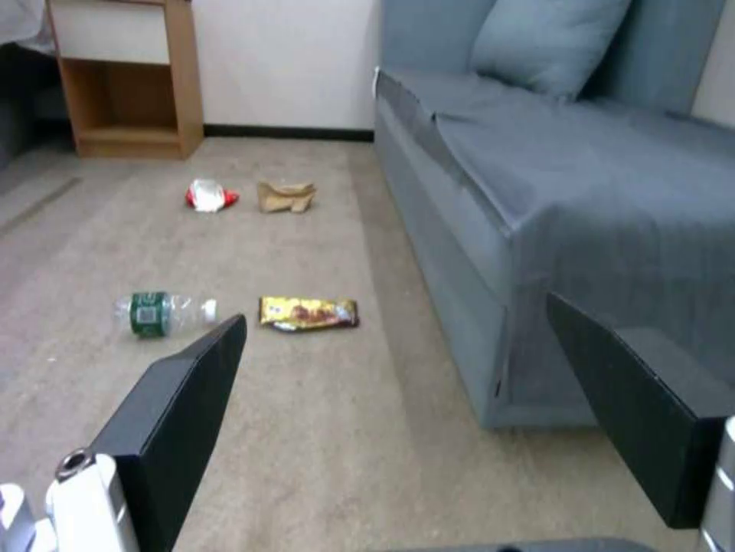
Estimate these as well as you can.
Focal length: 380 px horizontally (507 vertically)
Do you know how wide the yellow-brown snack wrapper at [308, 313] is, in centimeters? Approximately 6.4 cm.
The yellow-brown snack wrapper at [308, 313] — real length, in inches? 7.9 in, roughly.
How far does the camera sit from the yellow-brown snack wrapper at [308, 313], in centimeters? About 77.5 cm.
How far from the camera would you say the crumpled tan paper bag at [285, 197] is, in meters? Around 1.195 m.
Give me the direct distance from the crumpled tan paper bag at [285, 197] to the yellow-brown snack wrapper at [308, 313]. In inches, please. About 19.8 in, straight-line.
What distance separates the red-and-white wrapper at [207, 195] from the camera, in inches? Somewhere near 45.9 in.
